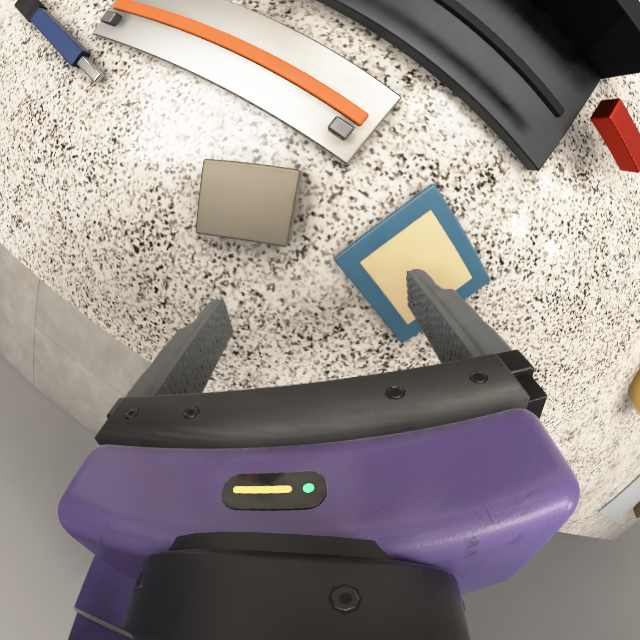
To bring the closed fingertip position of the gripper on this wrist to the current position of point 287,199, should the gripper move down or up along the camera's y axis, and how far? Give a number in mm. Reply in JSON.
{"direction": "up", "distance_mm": 71}

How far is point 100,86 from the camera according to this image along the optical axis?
171 mm

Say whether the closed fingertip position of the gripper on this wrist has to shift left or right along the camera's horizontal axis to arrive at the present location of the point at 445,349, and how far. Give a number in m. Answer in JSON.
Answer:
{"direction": "right", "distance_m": 0.053}

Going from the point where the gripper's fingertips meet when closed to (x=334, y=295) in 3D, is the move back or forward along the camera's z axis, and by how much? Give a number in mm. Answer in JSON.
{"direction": "forward", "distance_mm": 74}

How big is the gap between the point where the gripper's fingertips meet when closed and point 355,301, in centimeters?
8.3

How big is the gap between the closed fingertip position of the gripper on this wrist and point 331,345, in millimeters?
102

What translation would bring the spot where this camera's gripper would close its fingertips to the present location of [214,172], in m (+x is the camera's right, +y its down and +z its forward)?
(-0.071, -0.091, 0.004)

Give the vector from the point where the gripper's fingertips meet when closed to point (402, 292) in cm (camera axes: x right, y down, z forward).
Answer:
(7.0, -1.2, 6.1)

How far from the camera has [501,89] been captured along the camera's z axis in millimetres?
161

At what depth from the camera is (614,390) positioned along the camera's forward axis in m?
0.314

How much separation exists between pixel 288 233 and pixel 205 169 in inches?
2.99

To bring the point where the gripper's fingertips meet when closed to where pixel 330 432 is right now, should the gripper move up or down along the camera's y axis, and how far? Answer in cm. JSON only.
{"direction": "down", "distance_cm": 3.4}

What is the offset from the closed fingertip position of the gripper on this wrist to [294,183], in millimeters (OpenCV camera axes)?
(-15, -81, 8)

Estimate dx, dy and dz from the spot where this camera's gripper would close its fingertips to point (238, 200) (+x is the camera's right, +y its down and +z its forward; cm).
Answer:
(-5.4, -7.2, 1.4)

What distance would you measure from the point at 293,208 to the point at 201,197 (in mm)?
67

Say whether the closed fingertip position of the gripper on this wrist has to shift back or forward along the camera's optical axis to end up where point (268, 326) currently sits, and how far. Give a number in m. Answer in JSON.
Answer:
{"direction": "forward", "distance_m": 0.088}

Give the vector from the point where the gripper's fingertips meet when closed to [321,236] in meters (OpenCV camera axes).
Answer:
(0.004, -0.055, 0.052)

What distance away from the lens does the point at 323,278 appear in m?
0.253

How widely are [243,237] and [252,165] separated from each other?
0.052m

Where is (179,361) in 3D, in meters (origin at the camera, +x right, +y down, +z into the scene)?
(-0.060, 0.018, 0.123)
